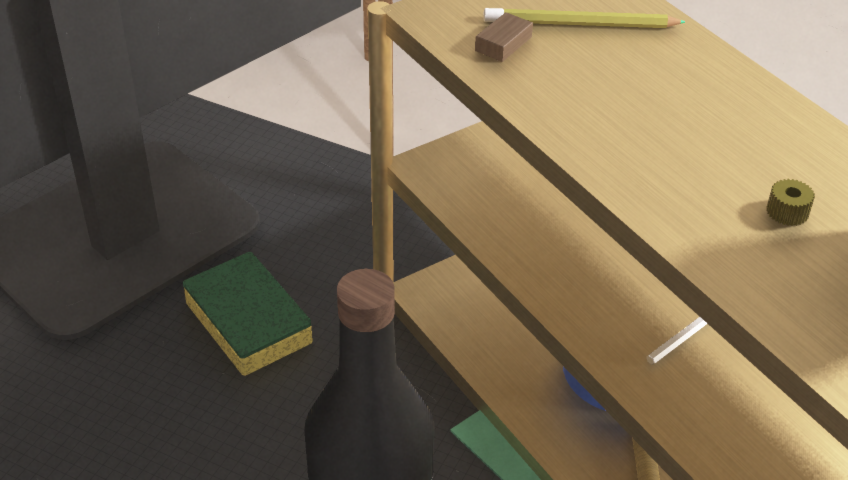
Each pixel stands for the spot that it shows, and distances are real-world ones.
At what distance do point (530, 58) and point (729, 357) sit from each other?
235 millimetres

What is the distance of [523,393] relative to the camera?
0.964 metres

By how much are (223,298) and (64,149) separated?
178 mm

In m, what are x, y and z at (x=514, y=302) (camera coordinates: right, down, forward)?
(0.062, 0.043, 0.853)

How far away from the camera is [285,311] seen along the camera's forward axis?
101.2cm

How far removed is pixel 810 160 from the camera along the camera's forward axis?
744mm

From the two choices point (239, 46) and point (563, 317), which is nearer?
point (563, 317)

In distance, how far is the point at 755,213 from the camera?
70.8 centimetres

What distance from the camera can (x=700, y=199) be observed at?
717 millimetres

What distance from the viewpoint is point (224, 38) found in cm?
108.1

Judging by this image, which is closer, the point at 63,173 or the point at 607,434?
the point at 607,434

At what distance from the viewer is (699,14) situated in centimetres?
306.1

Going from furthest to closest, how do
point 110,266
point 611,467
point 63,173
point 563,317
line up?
point 63,173, point 110,266, point 611,467, point 563,317

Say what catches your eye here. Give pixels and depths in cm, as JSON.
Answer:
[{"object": "sponge", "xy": [248, 313], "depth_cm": 101.0}, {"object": "gear", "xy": [790, 202], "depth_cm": 69.3}]

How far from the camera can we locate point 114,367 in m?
1.001

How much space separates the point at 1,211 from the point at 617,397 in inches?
24.87

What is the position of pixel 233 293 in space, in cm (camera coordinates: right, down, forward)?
(-15.7, 4.4, 102.6)

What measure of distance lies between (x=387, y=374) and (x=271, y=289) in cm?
37.1
